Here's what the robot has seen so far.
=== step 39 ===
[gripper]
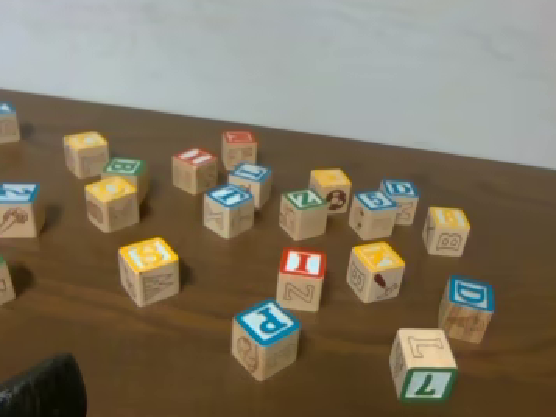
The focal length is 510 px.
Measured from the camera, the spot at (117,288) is 35.9 centimetres away.
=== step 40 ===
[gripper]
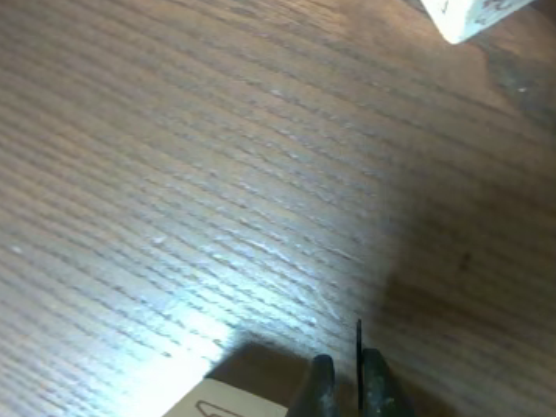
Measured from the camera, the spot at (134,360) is 13.6 centimetres away.
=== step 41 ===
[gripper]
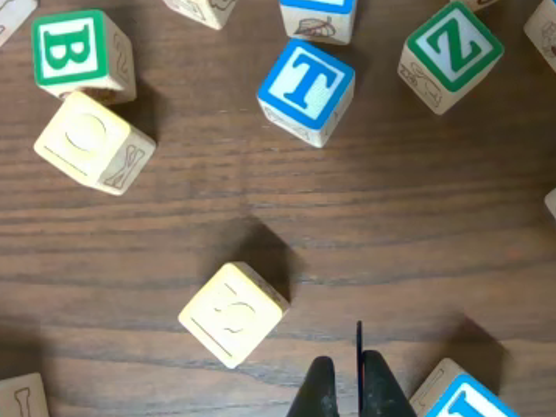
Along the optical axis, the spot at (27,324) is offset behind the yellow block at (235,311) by 4.1 centimetres.
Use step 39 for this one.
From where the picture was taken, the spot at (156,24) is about 58.1 centimetres away.
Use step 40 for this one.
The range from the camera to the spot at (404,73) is 12.0 centimetres.
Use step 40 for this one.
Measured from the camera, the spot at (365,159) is 12.2 centimetres away.
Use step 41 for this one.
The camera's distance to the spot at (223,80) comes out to 23.9 centimetres.
